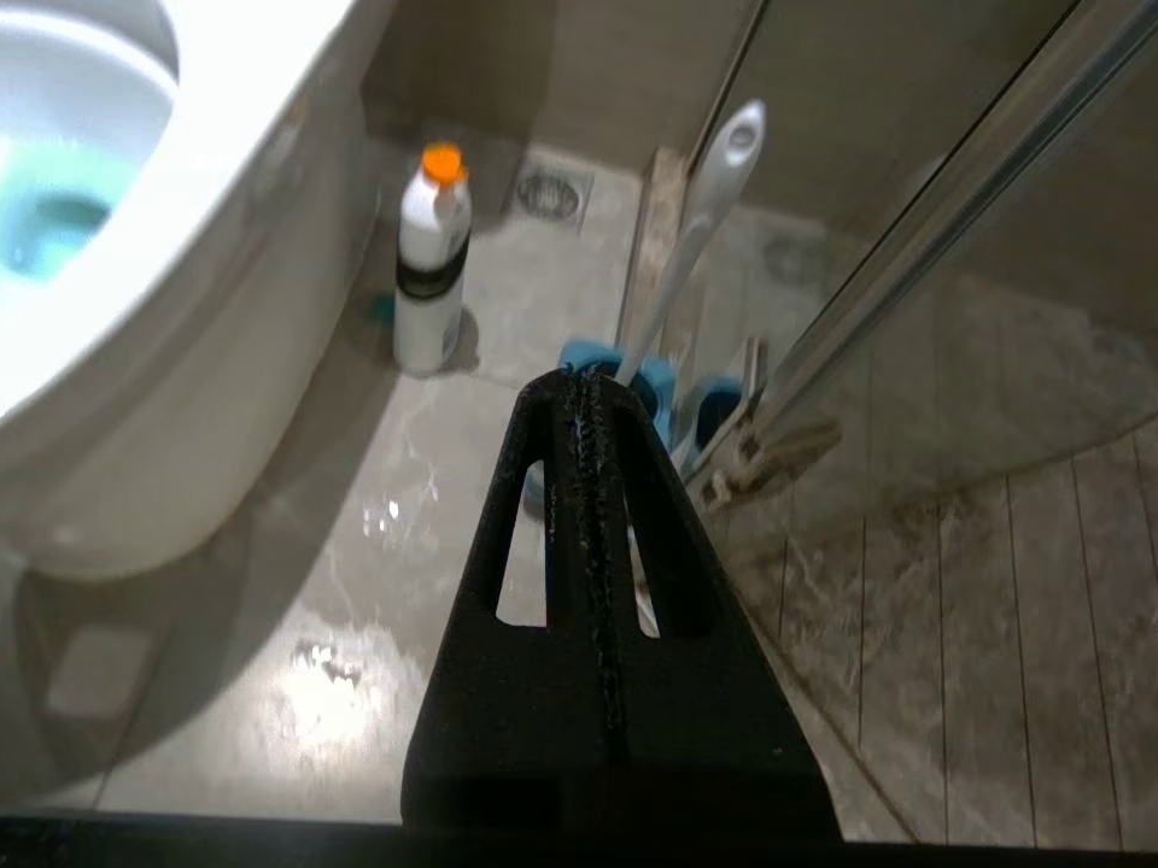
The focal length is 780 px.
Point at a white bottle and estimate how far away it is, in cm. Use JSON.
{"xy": [436, 200], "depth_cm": 62.8}
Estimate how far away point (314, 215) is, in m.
0.717
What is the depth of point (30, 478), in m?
0.394
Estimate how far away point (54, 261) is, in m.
0.595
